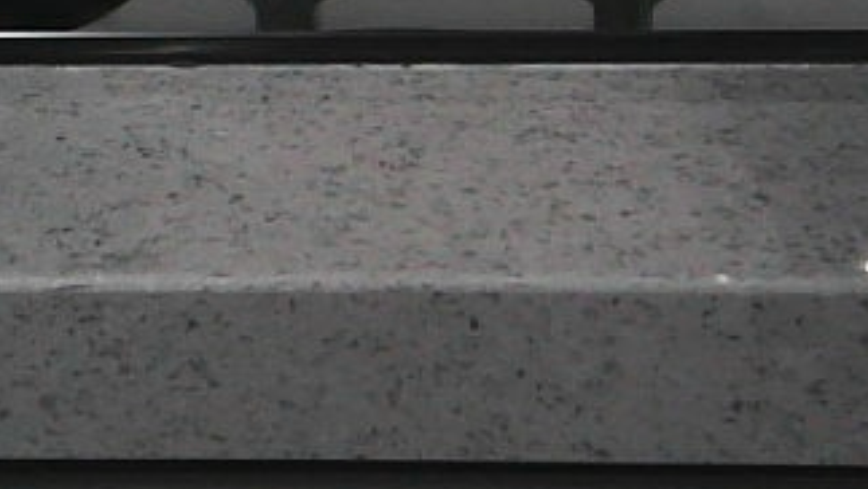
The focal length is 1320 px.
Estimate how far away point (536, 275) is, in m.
0.23
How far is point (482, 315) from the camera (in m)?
0.23
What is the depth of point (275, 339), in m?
0.24
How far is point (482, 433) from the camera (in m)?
0.24
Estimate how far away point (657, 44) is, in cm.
30.9
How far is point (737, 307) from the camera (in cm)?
23.3
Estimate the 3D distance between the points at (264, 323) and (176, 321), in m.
0.02
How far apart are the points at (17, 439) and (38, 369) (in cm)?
1.7
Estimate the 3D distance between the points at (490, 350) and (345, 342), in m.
0.03
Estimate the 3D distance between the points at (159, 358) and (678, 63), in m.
0.14
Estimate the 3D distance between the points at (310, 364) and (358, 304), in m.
0.01
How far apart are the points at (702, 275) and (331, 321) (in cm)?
6.6
